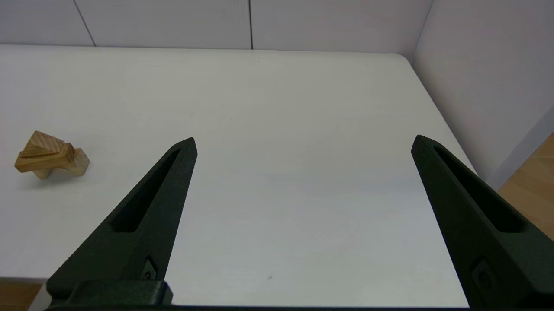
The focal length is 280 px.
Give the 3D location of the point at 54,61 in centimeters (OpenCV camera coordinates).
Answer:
(-49.0, -21.0, 60.8)

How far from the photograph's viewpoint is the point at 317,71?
0.584 metres

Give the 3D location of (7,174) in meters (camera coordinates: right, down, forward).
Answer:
(-0.365, 0.023, 0.375)

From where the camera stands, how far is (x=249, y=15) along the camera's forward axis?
0.596 m

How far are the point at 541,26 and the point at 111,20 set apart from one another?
0.750m

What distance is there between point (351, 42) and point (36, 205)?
63.1 cm

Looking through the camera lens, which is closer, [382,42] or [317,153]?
[317,153]

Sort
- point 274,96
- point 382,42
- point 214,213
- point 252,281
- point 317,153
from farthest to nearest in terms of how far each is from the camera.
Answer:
point 382,42
point 274,96
point 317,153
point 214,213
point 252,281

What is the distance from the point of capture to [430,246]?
0.301 m

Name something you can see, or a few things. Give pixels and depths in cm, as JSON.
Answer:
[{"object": "small triangular building block", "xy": [42, 141], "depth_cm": 35.9}, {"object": "darker rectangular building block", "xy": [46, 158], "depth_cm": 35.8}, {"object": "arched building block", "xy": [80, 163], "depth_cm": 37.7}]

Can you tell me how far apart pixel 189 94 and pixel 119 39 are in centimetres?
29.2

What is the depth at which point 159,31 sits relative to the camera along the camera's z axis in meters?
0.627

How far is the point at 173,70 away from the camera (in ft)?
1.914

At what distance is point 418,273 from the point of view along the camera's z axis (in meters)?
0.280

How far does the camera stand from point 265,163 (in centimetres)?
38.9

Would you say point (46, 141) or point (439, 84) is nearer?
point (46, 141)

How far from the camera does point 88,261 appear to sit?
67mm

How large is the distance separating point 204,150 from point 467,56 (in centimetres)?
44.6
